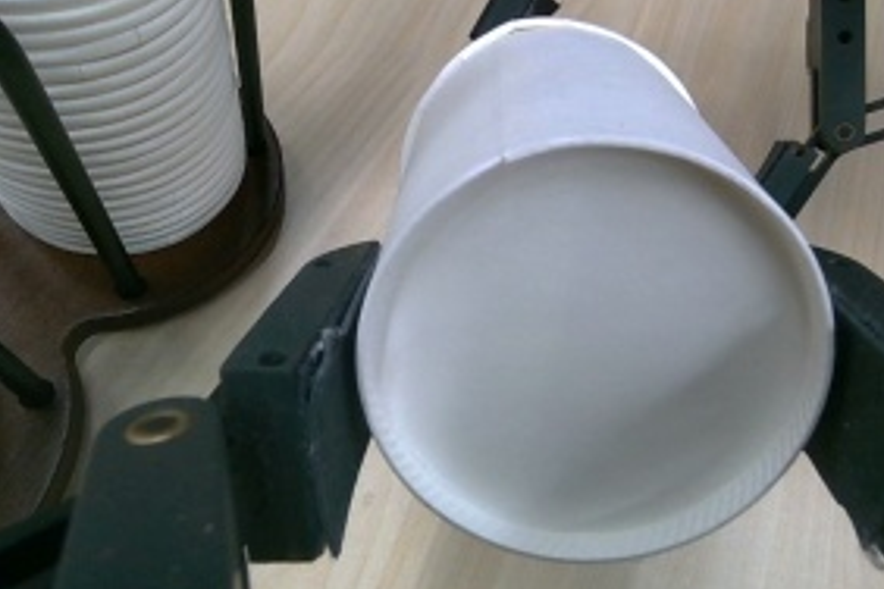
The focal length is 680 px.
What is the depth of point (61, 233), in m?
0.200
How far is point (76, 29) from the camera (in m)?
0.141
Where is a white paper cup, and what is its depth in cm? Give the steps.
Pixel: (597, 324)
Edges: (385, 246), (832, 360)
Size in pixels = sqrt((832 - 385)**2 + (360 - 246)**2) = 461 px
Real size ~ 5.2 cm
Depth = focal length * real size / size in pixels = 680 * 5.2 / 461 = 7.7 cm
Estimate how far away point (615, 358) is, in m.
0.079
